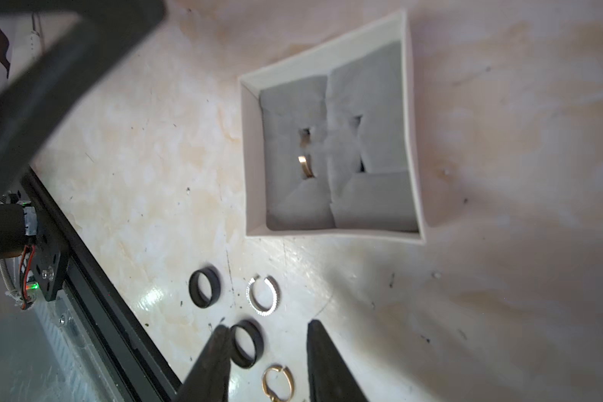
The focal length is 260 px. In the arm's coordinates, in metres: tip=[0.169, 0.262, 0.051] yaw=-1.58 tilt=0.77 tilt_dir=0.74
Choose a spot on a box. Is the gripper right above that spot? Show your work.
Box: pixel (327, 59)
Spot straight below the gripper: (318, 302)
Offset right in the image ≈ 0.015 m
Offset up in the image ≈ 0.105 m
Image right, in the arm's axes = (cos(yaw), sin(yaw)) = (cos(-1.58), sin(-1.58)) = (-0.009, -1.000)
Image up, in the arm's axes = (-sin(yaw), cos(yaw)) = (1.000, -0.009)
Move = offset right * image right + offset up * image up = 0.015 * (-0.009, -1.000) + 0.105 * (1.000, -0.009) = (0.105, -0.016) m
Target = tip + move = (0.169, 0.262) + (0.105, -0.016) = (0.274, 0.246) m
Distance to move = sqrt(0.105^2 + (-0.016)^2) = 0.106 m
Lined up (within 0.02 m)? 0.106 >= 0.02, so no
